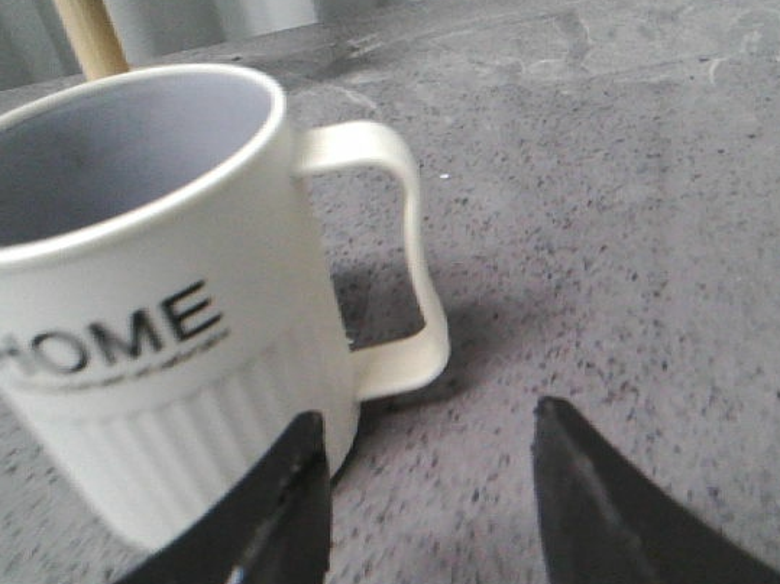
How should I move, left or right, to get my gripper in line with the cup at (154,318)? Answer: left
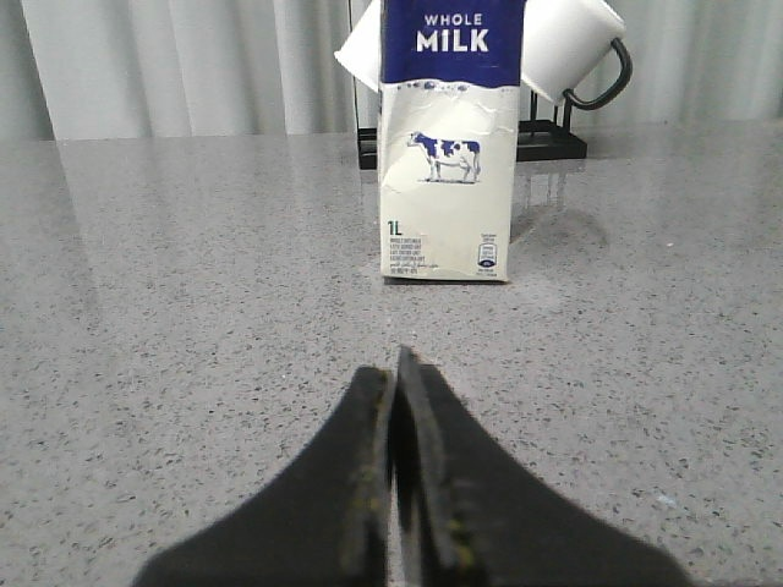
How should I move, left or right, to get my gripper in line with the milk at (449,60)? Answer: right
